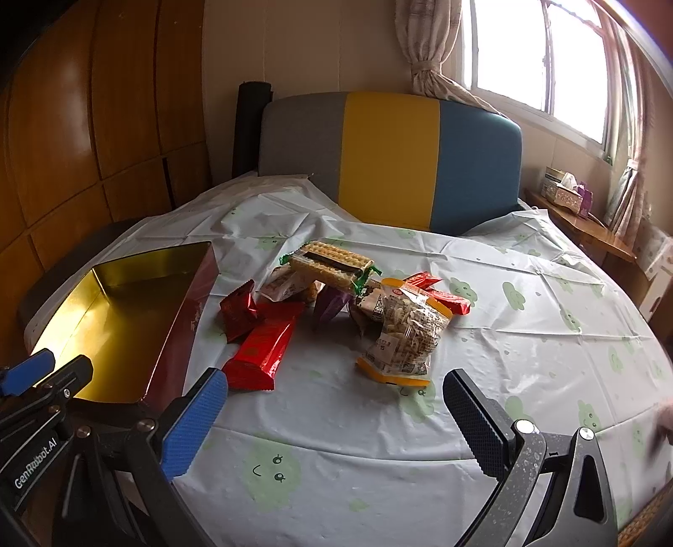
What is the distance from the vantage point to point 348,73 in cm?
90.4

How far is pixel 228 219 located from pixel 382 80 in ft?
3.420

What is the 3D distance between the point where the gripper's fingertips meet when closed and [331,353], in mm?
132

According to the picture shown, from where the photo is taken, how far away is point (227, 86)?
1.003m

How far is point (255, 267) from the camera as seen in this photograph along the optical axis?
0.377 meters

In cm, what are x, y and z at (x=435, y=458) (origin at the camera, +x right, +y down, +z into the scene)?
(8.3, 13.5, 17.0)

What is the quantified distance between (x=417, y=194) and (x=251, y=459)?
3.234 feet

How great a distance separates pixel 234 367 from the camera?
22.6 cm

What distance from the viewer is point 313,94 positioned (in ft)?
2.816

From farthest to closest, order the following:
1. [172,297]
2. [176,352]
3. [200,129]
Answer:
[200,129]
[172,297]
[176,352]

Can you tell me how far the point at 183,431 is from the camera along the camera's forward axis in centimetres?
6.6

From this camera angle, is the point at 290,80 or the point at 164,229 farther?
the point at 290,80

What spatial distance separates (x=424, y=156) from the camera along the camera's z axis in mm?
840

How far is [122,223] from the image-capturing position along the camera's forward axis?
64.8 cm

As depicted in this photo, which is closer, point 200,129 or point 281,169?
point 281,169

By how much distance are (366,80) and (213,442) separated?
4.550 feet

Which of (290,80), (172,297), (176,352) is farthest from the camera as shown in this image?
(290,80)

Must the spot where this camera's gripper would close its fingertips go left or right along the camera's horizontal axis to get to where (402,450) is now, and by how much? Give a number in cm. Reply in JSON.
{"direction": "right", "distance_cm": 5.5}

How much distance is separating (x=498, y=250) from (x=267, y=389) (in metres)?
0.503

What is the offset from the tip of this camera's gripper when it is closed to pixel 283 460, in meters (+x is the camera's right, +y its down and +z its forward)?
(-0.041, 0.094, 0.041)

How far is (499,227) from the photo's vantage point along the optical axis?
797mm

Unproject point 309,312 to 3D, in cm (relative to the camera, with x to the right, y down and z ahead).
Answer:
(-3.0, 2.1, 30.4)

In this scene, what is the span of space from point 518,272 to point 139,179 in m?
1.393

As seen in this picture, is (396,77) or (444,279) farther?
(396,77)

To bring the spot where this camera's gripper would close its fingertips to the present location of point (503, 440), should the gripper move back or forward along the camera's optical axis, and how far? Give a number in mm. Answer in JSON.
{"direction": "back", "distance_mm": 72}

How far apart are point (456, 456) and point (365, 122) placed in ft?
3.435

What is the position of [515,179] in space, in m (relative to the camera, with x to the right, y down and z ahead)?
(0.729, -0.464, 0.780)
